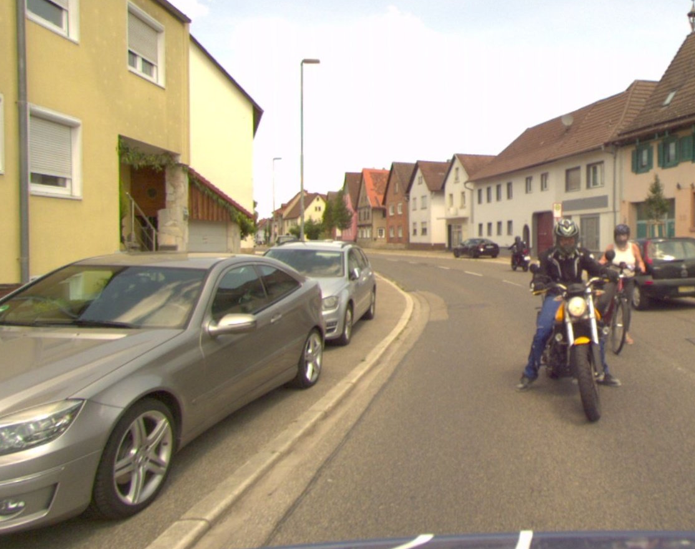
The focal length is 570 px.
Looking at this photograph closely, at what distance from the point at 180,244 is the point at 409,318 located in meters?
6.35

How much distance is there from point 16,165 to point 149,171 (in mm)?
5873

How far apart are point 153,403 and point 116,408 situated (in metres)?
0.26

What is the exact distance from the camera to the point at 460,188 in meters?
49.8

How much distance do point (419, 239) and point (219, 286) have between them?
58801 mm

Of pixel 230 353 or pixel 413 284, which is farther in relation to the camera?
pixel 413 284

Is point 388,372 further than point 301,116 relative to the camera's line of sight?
No

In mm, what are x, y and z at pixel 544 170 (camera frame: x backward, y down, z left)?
(-34006, -6583, -12438)

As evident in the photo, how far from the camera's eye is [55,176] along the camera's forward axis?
11.5 metres

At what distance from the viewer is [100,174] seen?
12496 mm

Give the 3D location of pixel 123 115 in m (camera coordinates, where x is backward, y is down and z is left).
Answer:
(-13.18, -3.20, 4.12)

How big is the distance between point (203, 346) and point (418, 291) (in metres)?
14.8

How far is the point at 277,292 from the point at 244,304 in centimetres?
85

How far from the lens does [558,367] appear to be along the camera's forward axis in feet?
15.9

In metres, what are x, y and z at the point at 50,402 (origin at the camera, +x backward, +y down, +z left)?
(-3.60, 0.65, 1.41)

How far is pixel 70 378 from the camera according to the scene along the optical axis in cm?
388

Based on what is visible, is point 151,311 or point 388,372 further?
point 388,372

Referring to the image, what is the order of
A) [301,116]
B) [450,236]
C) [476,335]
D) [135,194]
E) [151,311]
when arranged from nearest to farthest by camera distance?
[151,311]
[476,335]
[135,194]
[301,116]
[450,236]

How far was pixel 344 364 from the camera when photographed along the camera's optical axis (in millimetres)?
8076

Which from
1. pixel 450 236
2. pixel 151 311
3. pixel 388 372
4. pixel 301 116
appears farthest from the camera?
pixel 450 236

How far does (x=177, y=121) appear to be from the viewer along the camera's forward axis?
15245mm

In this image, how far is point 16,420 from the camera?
11.3ft

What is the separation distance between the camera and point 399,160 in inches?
2745
